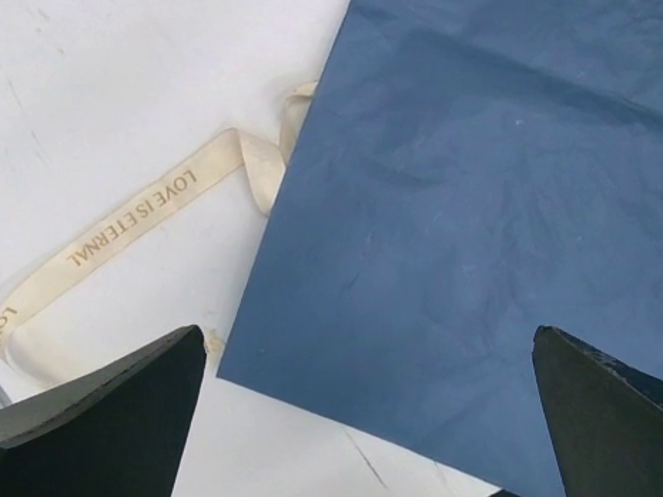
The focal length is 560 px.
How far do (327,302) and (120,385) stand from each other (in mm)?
277

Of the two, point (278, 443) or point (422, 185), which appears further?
point (278, 443)

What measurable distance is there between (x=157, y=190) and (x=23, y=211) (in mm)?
103

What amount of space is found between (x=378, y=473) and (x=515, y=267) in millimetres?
173

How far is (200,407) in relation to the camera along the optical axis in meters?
0.40

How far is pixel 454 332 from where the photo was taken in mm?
367

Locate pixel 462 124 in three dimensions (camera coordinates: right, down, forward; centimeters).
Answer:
(8.4, -7.8, 35.8)

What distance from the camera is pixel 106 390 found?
99 millimetres

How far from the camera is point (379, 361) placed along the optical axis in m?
0.38

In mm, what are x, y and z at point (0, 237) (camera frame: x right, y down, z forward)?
(-238, -7, 419)

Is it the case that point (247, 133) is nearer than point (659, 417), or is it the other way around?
point (659, 417)

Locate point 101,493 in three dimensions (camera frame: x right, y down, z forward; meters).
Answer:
(-0.039, 0.042, 0.095)

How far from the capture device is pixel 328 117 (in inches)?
14.51

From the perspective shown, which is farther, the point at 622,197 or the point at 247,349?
the point at 247,349

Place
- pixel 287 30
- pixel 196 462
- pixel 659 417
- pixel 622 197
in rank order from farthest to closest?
1. pixel 196 462
2. pixel 287 30
3. pixel 622 197
4. pixel 659 417

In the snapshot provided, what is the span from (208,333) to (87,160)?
14.8cm

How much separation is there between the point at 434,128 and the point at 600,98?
10.6 cm

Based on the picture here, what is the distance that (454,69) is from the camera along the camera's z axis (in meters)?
0.36

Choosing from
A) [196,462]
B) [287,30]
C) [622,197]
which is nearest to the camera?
[622,197]

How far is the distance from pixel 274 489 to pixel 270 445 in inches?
1.32

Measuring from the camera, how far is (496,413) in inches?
14.40

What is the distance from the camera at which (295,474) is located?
0.39m

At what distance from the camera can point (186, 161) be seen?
39.1 centimetres
